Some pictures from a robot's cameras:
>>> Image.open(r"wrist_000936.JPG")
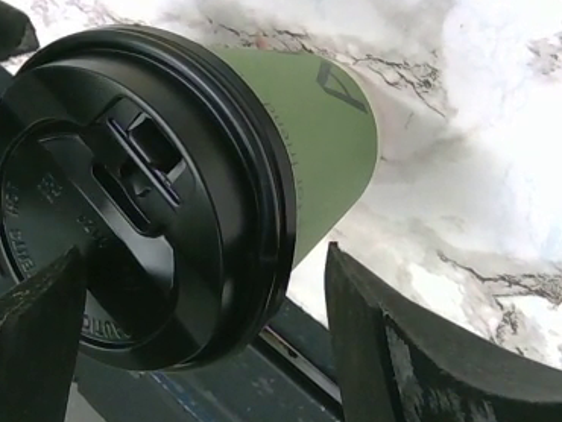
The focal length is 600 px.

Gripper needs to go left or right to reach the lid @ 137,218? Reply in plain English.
Measured against the claw, the lid @ 137,218 lies left.

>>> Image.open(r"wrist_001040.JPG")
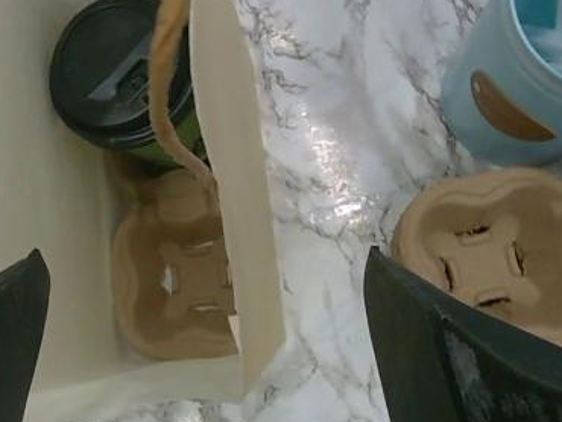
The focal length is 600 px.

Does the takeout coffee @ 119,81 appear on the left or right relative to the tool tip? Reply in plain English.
To bring the tool in line with the takeout coffee @ 119,81, nudge it left.

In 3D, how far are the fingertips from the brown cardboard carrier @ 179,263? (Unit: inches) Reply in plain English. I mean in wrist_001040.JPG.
Straight-line range from the fingertips to the brown cardboard carrier @ 179,263: 11.5 in.

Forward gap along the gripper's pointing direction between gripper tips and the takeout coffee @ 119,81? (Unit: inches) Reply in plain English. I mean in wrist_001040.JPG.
Projected onto the approach axis, the distance from the fingertips to the takeout coffee @ 119,81 comes to 6.8 in.

